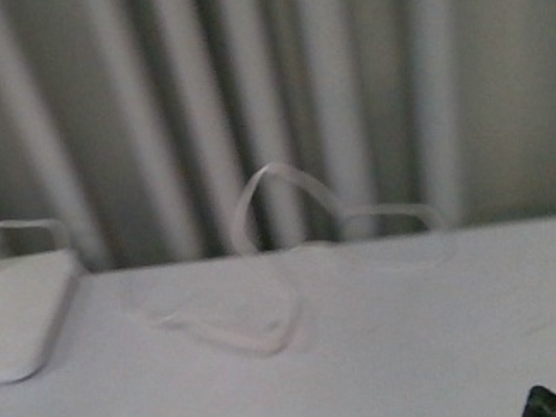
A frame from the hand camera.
Question: What's the range from the camera to the point at x=304, y=0?
Answer: 51.0 centimeters

Question: how far apart the point at x=304, y=0 and the point at x=364, y=374
Answer: 26.9 centimeters

Question: Distance of the point at x=184, y=318 from the lens?
Answer: 55.1 centimeters

Question: Estimate the camera's range to the point at x=229, y=321.
Answer: 53.8 centimeters

Question: How far does the point at x=117, y=18 lie from the point of view of this shot?
Answer: 53.1 centimeters

Question: i need the depth for the point at x=134, y=59
Answer: 55.2 centimeters

